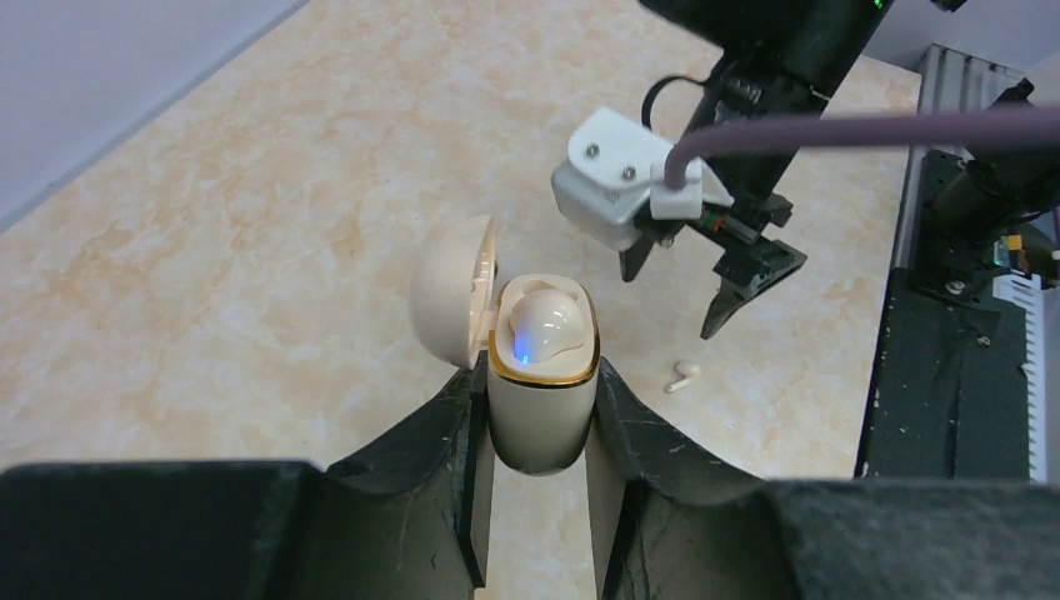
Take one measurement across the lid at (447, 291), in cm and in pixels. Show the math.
True size ≈ 1.7 cm
Endpoints: (410, 291), (491, 292)
Size in pixels = √((491 - 410)² + (292 - 291)²) = 81 px
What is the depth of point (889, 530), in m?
0.031
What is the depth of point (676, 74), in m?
0.624
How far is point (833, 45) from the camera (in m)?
0.238
